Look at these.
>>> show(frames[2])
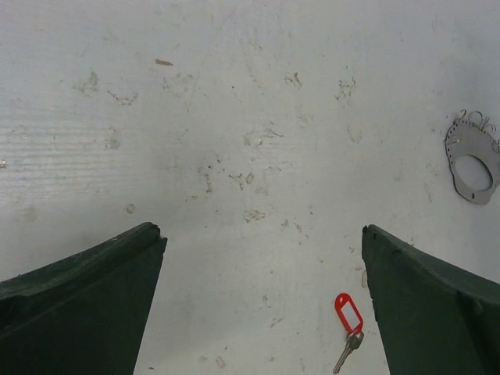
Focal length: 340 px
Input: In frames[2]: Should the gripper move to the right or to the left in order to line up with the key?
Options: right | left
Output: right
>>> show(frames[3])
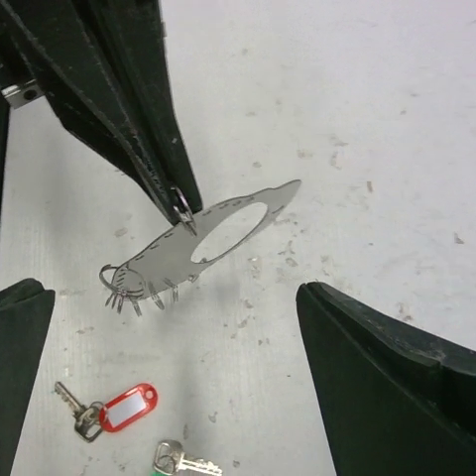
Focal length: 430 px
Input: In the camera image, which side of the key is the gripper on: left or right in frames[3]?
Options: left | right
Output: right
